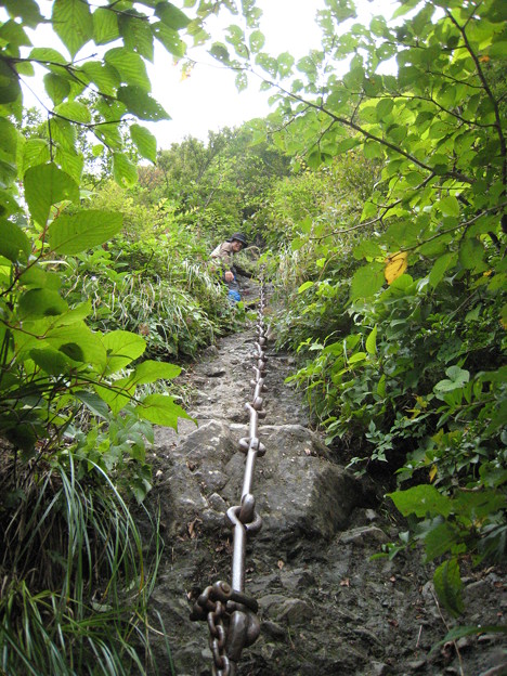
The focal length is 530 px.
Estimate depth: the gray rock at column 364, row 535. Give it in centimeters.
Roughly 187.2 cm.
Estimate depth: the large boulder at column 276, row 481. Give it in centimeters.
Roughly 209.6 cm.
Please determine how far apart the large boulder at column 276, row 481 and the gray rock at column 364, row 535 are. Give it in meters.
Roughly 0.395 m.
